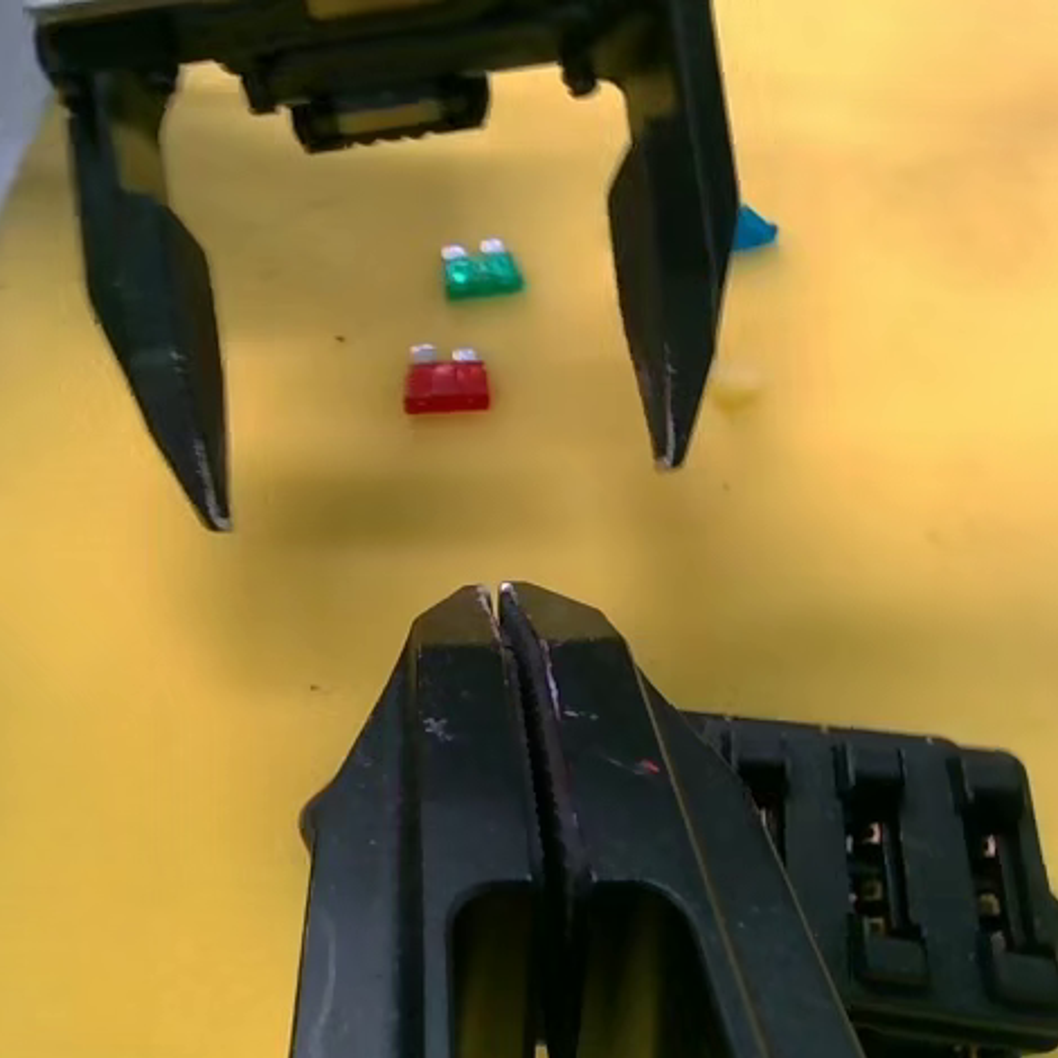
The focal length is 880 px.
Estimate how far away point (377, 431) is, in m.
0.182
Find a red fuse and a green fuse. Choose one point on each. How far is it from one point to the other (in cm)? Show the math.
Red fuse: at (442, 383), depth ≈ 18.2 cm
Green fuse: at (491, 271), depth ≈ 20.0 cm
Gap across the image ≈ 3.1 cm
Depth gap = 20.0 - 18.2 = 1.8 cm
Total distance = sqrt(gap across the image^2 + depth gap^2) = sqrt(3.1^2 + 1.8^2) = 3.6 cm
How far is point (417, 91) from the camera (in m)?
0.150
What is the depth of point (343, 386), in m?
0.189
